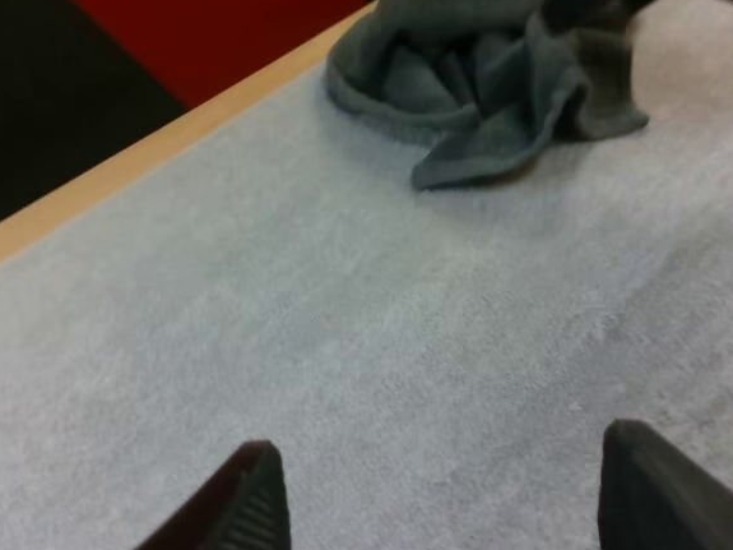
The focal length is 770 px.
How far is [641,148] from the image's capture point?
1.827 feet

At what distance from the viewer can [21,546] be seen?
0.47 meters

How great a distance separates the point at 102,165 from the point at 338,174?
24.1 cm

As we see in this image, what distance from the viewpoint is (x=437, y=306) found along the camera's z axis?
0.51 meters

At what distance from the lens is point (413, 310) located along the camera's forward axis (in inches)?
20.29

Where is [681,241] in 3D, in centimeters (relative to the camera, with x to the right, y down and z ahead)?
(20.2, -2.1, 49.4)

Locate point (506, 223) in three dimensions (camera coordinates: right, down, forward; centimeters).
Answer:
(9.9, -3.6, 54.4)

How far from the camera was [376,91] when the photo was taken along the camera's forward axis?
0.62 m

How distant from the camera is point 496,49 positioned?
0.60 metres

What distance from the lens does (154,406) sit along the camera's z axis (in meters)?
0.52

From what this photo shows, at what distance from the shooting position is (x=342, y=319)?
1.728 ft

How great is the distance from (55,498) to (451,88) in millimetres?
410

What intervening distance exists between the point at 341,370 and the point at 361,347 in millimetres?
21

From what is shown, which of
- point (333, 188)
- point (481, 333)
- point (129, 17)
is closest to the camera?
point (481, 333)

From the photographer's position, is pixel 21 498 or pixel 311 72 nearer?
pixel 21 498

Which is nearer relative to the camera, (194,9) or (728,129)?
(728,129)

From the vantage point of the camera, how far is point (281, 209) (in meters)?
0.61

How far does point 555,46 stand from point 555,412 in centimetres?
28.1

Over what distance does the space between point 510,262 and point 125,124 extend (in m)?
0.48

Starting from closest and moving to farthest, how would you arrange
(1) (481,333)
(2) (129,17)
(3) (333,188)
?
(1) (481,333) < (3) (333,188) < (2) (129,17)

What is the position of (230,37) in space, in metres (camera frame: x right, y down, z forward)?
(-0.149, -0.260, 0.868)

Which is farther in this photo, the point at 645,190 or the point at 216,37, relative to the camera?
the point at 216,37

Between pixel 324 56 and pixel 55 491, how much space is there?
0.45 meters
